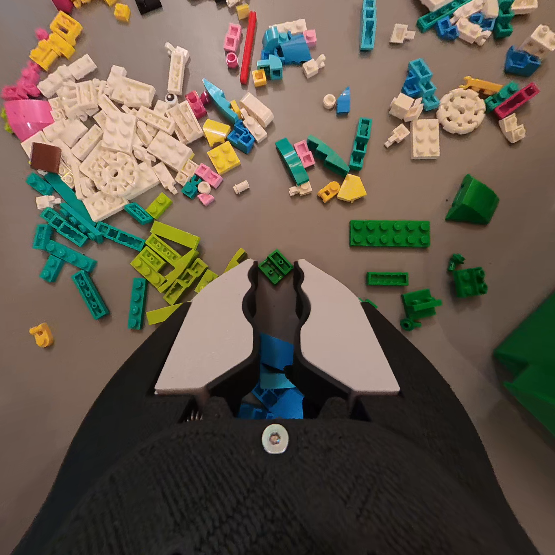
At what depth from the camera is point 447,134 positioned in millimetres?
149

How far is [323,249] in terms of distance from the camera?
0.147 m

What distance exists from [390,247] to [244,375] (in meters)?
0.121

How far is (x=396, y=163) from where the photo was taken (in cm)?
14.9

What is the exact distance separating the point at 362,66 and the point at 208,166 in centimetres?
12.0

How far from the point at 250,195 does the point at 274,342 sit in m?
0.094

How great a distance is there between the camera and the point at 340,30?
0.507 ft

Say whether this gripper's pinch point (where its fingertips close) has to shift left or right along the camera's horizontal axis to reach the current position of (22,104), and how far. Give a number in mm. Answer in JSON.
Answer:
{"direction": "left", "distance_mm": 163}

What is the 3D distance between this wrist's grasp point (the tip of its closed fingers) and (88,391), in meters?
0.143

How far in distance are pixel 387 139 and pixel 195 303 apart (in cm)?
15.4

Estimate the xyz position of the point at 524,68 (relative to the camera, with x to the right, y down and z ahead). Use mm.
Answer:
(154, -130, 145)

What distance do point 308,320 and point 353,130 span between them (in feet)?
0.440

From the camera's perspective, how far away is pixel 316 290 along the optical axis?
101 mm

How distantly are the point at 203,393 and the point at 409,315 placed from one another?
4.95 inches

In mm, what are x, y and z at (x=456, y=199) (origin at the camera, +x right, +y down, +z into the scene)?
(110, -48, 143)

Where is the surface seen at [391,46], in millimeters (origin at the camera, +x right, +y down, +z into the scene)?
(75, -151, 153)

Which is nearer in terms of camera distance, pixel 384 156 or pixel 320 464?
pixel 320 464

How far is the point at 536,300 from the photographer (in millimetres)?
141

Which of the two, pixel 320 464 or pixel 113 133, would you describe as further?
pixel 113 133

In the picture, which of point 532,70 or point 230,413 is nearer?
point 230,413

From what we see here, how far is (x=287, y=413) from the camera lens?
136 millimetres

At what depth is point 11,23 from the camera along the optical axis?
161 millimetres

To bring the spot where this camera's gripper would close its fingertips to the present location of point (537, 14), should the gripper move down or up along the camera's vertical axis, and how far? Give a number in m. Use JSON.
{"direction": "up", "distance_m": 0.161}

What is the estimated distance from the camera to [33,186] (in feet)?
0.496

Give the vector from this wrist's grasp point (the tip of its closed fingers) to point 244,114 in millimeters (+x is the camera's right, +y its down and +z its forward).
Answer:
(-21, -95, 3)
